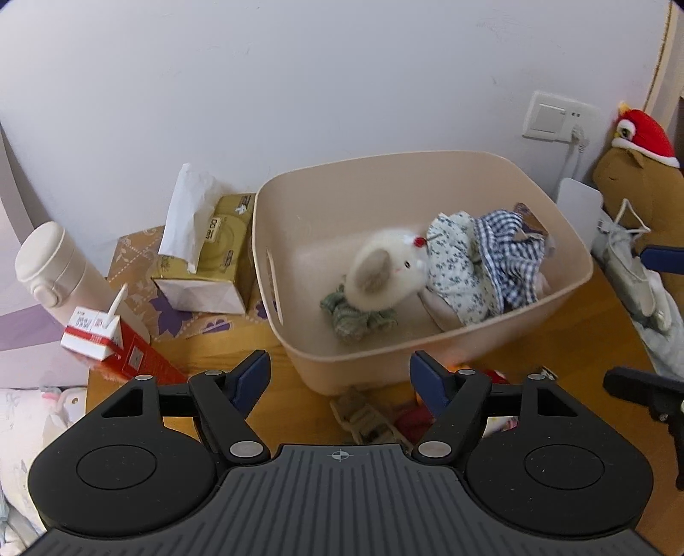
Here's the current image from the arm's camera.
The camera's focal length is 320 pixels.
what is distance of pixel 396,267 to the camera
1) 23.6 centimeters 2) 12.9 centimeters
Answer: 1)
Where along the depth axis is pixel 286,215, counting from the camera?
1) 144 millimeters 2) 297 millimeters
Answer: 2)
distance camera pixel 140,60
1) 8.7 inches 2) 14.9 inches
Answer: 1)
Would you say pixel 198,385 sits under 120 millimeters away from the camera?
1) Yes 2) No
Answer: 1)
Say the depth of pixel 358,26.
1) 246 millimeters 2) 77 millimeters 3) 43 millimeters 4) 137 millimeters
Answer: 1)
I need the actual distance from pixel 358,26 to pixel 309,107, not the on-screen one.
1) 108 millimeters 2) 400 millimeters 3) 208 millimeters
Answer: 1)
